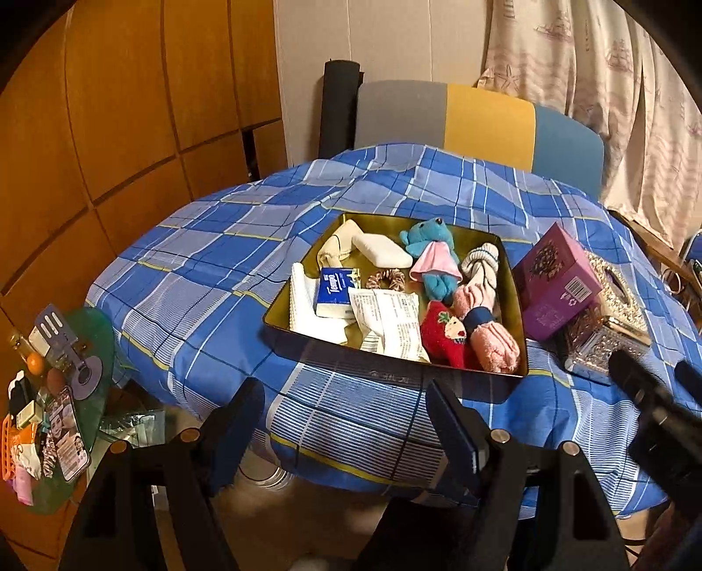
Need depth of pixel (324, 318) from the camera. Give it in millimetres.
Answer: 329 millimetres
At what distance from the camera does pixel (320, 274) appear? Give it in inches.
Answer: 15.5 inches
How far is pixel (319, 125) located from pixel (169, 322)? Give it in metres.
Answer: 1.352 metres
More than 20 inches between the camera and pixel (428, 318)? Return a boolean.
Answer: false
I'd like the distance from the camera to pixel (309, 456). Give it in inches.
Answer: 9.2 inches
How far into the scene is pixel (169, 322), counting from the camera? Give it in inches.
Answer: 13.8 inches
